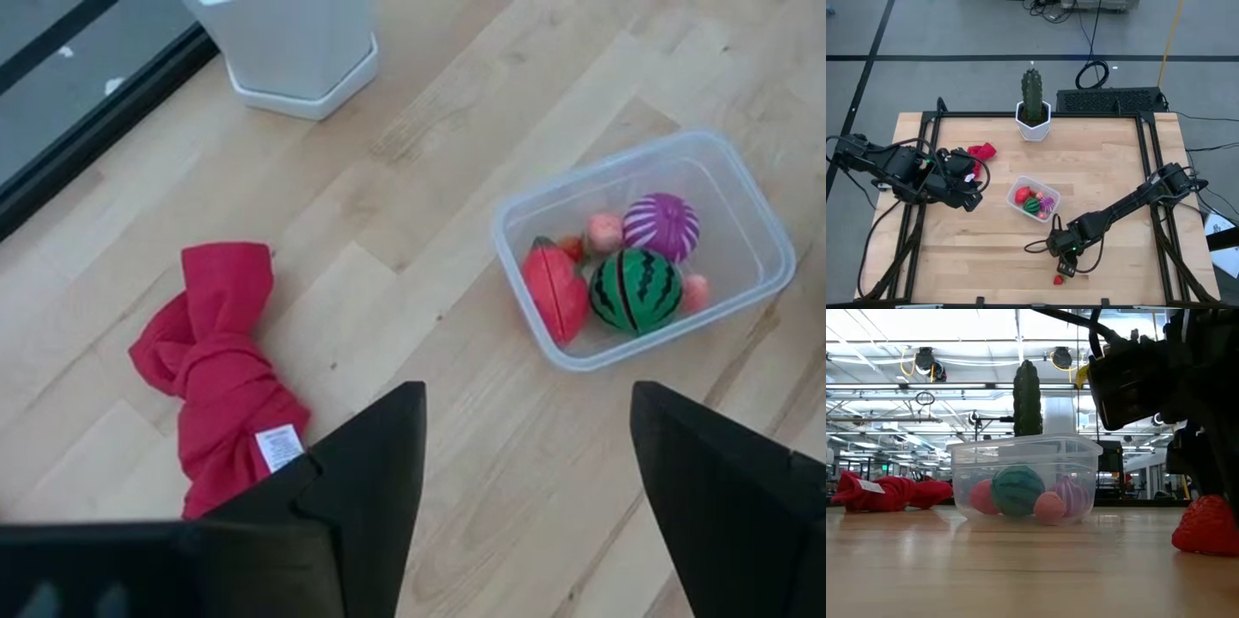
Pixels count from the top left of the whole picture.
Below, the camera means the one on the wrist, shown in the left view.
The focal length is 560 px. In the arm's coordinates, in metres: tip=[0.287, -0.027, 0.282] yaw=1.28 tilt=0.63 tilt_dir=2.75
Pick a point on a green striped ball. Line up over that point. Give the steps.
Green striped ball: at (635, 287)
Spot straight below the gripper: (471, 454)
Offset right in the picture ≈ 0.104 m
Offset up in the picture ≈ 0.104 m
Picture right, in the arm's axes = (cos(yaw), sin(yaw)) = (cos(1.28), sin(1.28)) = (0.287, 0.958)
Picture up, in the arm's axes = (-sin(yaw), cos(yaw)) = (-0.958, 0.287)
Move = offset right × picture right + offset up × picture up = 0.104 × (0.287, 0.958) + 0.104 × (-0.958, 0.287) = (-0.070, 0.129) m
Target = tip + move = (0.287, -0.027) + (-0.070, 0.129) = (0.217, 0.102) m
Length of the move = √((-0.070)² + 0.129²) = 0.147 m
Lined up already (within 0.02 m)? 0.147 ≥ 0.02, so no
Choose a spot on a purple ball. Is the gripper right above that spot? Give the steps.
Purple ball: at (663, 224)
Spot straight below the gripper: (471, 454)
Offset right in the picture ≈ 0.134 m
Offset up in the picture ≈ 0.157 m
Picture right, in the arm's axes = (cos(yaw), sin(yaw)) = (cos(1.28), sin(1.28)) = (0.287, 0.958)
Picture up, in the arm's axes = (-sin(yaw), cos(yaw)) = (-0.958, 0.287)
Move = offset right × picture right + offset up × picture up = 0.134 × (0.287, 0.958) + 0.157 × (-0.958, 0.287) = (-0.112, 0.173) m
Target = tip + move = (0.287, -0.027) + (-0.112, 0.173) = (0.175, 0.146) m
Length of the move = √((-0.112)² + 0.173²) = 0.206 m
Lined up (within 0.02 m)? 0.206 ≥ 0.02, so no
